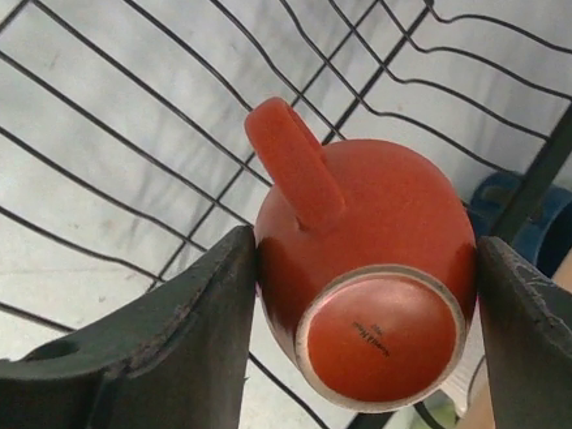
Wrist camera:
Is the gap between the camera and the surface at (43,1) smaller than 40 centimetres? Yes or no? yes
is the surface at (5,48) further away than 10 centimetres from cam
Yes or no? yes
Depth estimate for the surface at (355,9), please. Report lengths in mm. 353 millimetres
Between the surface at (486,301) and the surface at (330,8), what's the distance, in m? 0.27 metres
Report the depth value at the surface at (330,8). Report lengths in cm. 34 centimetres
